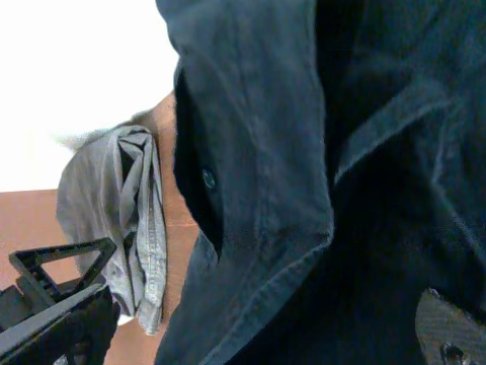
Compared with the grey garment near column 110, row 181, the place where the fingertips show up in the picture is lower.
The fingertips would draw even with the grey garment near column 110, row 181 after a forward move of 29.3 centimeters.
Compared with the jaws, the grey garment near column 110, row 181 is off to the left.
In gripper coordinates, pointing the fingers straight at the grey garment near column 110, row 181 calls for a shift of 19.3 centimeters to the left and 9.6 centimeters down.
